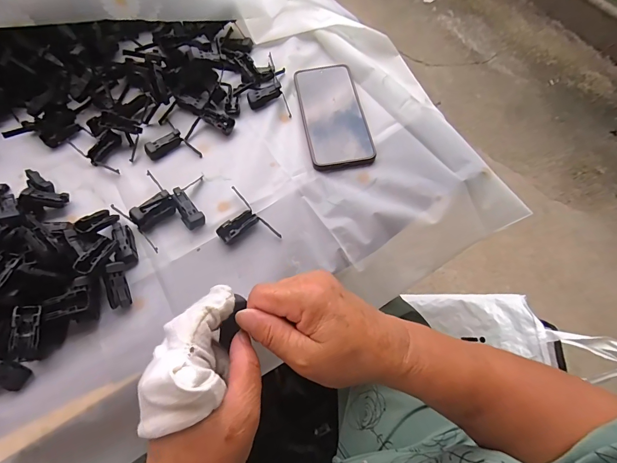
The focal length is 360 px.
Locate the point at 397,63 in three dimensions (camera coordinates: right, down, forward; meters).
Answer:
(0.133, -0.255, 0.554)

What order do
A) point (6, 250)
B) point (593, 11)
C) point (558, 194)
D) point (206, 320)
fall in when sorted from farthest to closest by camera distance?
1. point (593, 11)
2. point (558, 194)
3. point (6, 250)
4. point (206, 320)

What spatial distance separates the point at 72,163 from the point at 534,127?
1.33m

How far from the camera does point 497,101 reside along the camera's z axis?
1.26m

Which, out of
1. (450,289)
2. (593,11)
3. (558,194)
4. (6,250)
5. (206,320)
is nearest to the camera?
(206,320)

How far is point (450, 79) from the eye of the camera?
4.237ft

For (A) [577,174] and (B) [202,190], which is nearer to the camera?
(B) [202,190]

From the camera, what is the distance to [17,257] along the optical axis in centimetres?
33.8

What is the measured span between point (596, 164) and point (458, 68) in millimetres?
537

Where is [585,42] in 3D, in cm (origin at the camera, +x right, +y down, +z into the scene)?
(102.8, -70.5, 140.3)

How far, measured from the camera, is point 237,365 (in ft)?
0.77

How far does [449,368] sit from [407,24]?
143.4 centimetres

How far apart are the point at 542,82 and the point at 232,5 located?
4.079 ft

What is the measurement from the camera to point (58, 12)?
43.6 cm

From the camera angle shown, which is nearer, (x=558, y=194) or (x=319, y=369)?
(x=319, y=369)

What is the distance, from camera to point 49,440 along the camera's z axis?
303mm

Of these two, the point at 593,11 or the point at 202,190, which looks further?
the point at 593,11

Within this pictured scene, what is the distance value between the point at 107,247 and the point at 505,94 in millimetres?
1366

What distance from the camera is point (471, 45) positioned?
137.8cm

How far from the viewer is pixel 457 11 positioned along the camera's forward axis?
1.49 meters

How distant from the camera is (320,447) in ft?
1.59

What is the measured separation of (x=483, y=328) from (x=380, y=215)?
421mm

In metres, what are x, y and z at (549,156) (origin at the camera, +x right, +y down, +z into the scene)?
(0.726, -0.226, 1.135)
